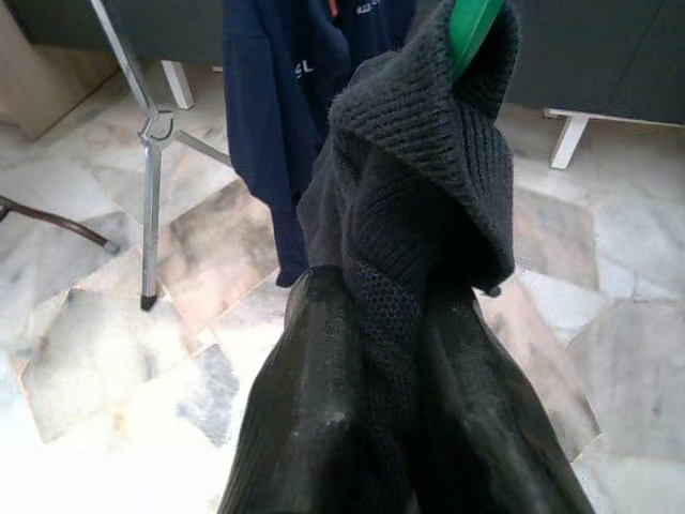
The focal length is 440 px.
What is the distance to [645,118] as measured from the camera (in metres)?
0.91

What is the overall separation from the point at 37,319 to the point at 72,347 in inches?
4.50

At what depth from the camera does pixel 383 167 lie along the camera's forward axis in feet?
0.21

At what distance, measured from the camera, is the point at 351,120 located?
2.64 inches

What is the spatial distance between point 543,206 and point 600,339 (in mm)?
356

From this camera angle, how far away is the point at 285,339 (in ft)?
0.22

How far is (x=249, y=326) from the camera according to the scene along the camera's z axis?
0.88m

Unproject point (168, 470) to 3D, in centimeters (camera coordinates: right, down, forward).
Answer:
(-30.7, 36.7, 72.6)

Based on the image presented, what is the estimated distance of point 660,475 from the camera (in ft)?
2.32

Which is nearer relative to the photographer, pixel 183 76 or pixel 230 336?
pixel 230 336

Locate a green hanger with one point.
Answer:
[470, 27]

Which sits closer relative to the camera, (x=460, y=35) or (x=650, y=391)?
(x=460, y=35)

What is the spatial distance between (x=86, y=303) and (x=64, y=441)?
0.28 meters

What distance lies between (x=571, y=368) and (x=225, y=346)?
669 mm

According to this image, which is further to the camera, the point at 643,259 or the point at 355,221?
the point at 643,259

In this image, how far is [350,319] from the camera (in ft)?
0.22

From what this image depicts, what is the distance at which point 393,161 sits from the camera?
0.06 meters

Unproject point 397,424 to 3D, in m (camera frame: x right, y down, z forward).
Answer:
(0.007, 0.025, 0.064)
